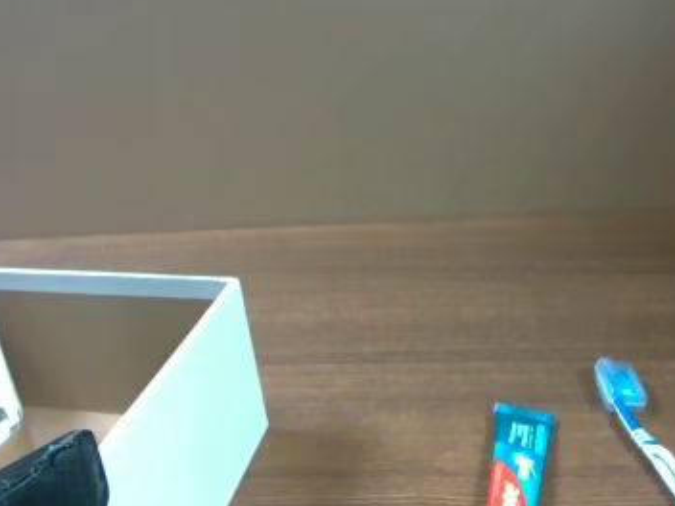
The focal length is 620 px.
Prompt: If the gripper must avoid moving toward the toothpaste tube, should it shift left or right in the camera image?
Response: left

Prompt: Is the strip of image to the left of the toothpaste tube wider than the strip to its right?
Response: yes

